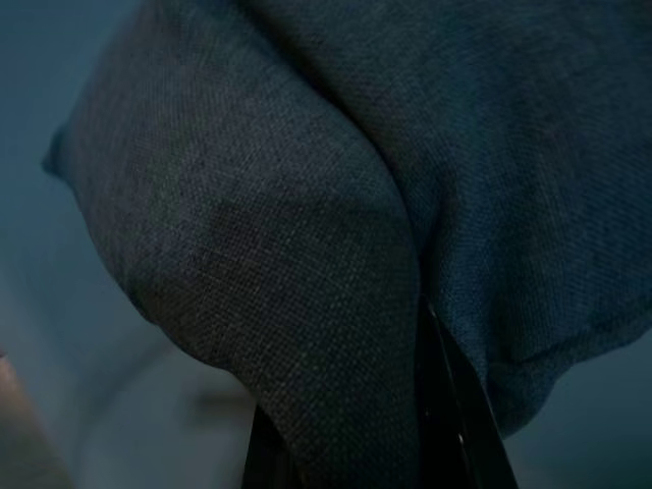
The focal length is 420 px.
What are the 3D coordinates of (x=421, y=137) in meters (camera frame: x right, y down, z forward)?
(0.017, -0.020, 0.077)

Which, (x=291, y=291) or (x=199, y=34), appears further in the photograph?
(x=199, y=34)

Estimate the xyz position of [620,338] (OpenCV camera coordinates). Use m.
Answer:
(0.063, 0.021, 0.090)

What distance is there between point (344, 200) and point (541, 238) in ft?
0.137

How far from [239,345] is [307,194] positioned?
2.5 centimetres

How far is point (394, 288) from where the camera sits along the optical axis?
0.220 ft

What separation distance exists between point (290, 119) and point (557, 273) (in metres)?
0.061

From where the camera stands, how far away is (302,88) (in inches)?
3.04

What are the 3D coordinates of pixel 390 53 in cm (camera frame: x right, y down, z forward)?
(1.1, -3.6, 7.8)

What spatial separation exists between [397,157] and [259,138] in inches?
1.01

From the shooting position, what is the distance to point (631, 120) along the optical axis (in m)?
0.077

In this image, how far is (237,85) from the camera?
3.08 inches

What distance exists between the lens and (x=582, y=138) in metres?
0.076

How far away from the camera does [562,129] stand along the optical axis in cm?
7.6

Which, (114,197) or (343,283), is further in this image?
(114,197)

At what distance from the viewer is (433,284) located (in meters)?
0.089

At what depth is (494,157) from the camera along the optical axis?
0.076 meters

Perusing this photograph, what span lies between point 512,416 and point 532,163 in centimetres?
6.0

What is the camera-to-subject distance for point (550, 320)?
0.094m
